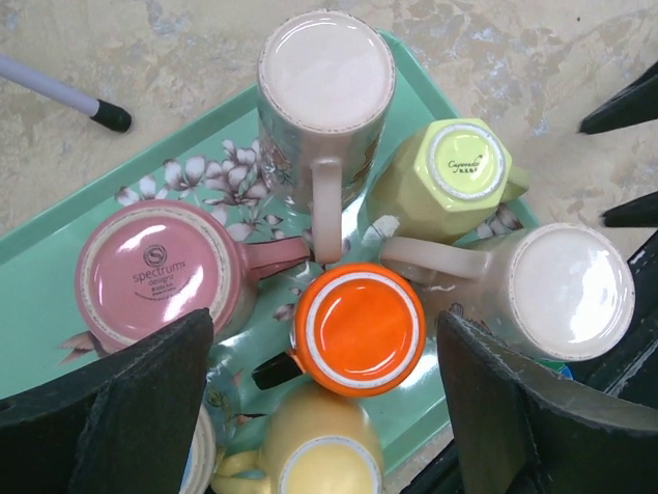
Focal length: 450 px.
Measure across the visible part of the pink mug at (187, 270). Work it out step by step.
True size ~ 13.5 cm
Endpoints: (76, 281), (306, 259)
Size in the image = sqrt((306 - 76)**2 + (281 - 259)**2) = 231 px
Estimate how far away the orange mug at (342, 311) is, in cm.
26.9
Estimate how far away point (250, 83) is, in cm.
38.0
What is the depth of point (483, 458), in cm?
10.1
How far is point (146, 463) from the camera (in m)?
0.098
